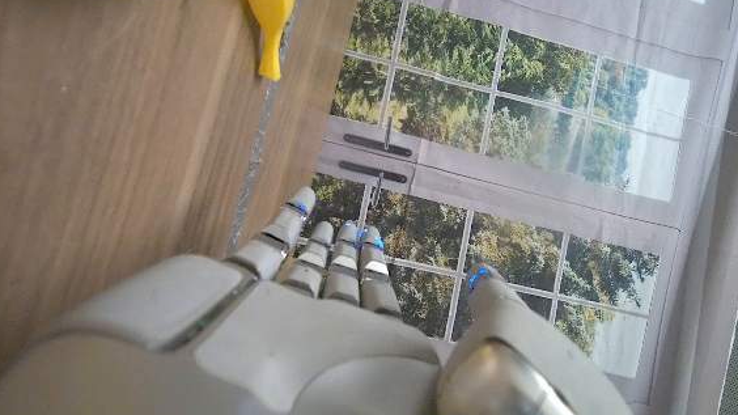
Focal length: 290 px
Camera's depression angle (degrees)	0
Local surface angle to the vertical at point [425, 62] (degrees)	0
